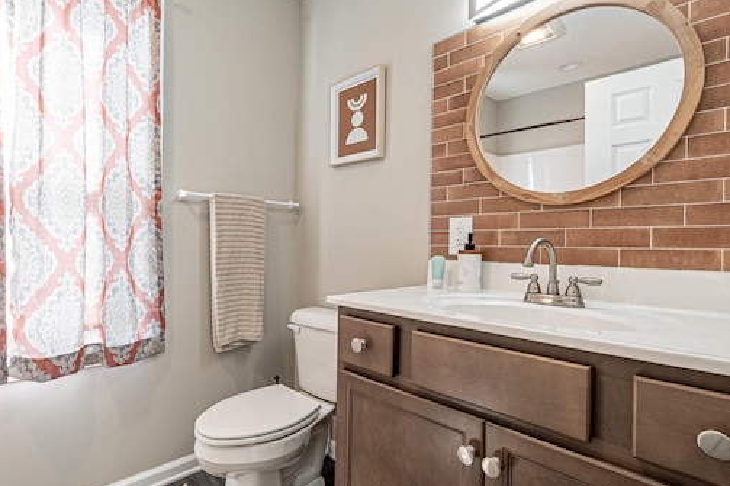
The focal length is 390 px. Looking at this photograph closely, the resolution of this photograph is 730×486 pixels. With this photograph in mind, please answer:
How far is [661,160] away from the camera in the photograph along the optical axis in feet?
3.52

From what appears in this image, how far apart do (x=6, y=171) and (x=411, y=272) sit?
58.5 inches

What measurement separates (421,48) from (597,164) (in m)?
0.83

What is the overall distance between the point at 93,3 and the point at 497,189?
164cm

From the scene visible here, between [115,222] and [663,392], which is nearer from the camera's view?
[663,392]

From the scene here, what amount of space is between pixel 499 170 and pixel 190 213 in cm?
131

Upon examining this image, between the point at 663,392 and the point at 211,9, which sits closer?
the point at 663,392

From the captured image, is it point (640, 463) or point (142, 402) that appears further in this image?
point (142, 402)

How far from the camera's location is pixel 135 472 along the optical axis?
154cm

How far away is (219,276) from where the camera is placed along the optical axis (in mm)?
1732

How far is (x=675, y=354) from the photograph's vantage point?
614 mm

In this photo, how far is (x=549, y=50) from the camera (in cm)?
126

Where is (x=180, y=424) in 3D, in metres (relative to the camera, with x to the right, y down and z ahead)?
(-0.85, 0.83, 1.69)

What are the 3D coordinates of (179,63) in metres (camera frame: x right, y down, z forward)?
(-0.84, -0.80, 1.66)

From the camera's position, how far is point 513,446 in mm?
784

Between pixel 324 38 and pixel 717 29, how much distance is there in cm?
156

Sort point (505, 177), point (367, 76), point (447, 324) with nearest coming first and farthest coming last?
point (447, 324) < point (505, 177) < point (367, 76)

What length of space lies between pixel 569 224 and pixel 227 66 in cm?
164

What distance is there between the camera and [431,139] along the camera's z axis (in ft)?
5.11

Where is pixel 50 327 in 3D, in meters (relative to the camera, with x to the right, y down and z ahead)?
(-1.10, 0.29, 1.25)

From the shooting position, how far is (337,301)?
3.68ft

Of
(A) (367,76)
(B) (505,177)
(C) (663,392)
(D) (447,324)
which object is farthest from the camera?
(A) (367,76)

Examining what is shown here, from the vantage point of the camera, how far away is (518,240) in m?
1.31
